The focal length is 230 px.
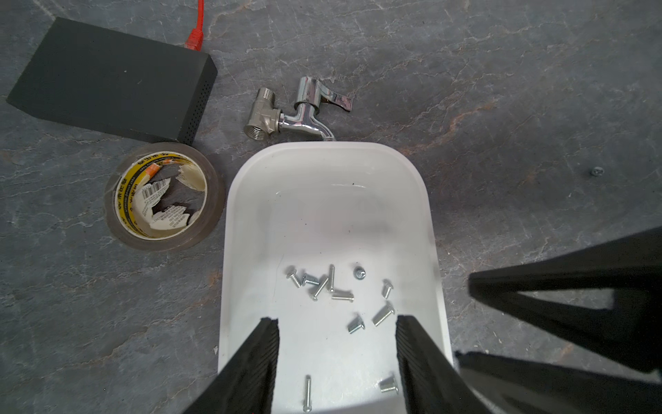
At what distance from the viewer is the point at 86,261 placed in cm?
21.4

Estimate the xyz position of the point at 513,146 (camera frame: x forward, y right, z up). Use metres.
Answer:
(0.296, 0.230, 0.065)

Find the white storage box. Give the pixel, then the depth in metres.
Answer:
[323,214], 0.245 metres

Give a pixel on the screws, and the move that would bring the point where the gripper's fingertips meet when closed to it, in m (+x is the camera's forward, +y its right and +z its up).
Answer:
(331,287), offset (0.132, -0.002, -0.029)

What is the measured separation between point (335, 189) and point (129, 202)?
202mm

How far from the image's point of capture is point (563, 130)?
312 millimetres

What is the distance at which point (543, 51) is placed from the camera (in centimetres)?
34.4

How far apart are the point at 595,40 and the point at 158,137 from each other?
24.73 inches

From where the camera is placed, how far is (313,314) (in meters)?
0.221

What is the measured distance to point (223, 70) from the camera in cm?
27.6

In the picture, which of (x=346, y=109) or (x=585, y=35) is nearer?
(x=346, y=109)

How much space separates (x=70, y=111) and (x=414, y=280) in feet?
1.168

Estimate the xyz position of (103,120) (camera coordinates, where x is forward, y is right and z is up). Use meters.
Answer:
(0.222, -0.222, 0.072)

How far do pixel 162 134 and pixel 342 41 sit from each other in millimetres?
239

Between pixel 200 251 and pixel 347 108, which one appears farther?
pixel 347 108

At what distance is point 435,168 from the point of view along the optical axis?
10.87 inches

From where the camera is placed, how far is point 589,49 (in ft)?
1.170

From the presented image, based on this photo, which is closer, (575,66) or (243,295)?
(243,295)

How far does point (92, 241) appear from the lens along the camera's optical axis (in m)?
0.219
